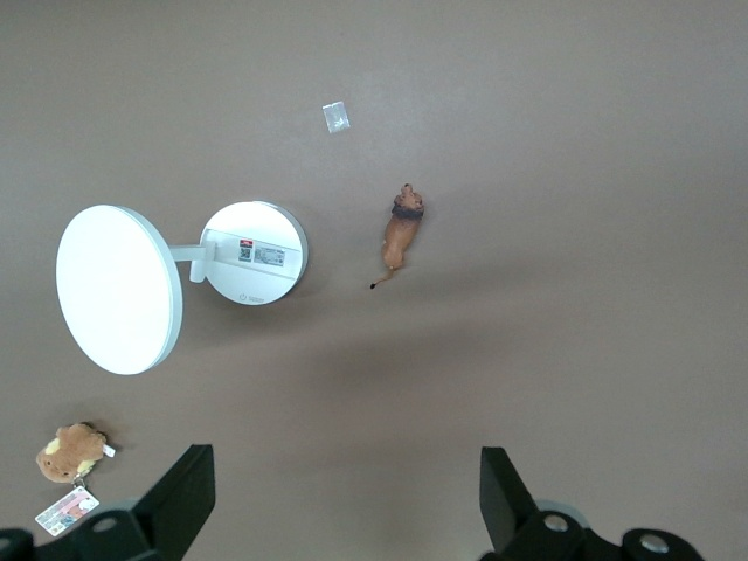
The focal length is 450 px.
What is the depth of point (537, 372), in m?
0.56
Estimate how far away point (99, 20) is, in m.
0.49
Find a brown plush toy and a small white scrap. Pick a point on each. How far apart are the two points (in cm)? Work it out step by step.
Brown plush toy: at (71, 455), depth ≈ 56.0 cm
Small white scrap: at (336, 116), depth ≈ 50.4 cm
Offset across the image ≈ 52.2 cm
Depth offset = 56.0 − 50.4 = 5.6 cm
Distance = √(offset across the image² + depth offset²) = √(52.2² + 5.6²) = 52.5 cm
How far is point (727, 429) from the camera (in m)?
0.58
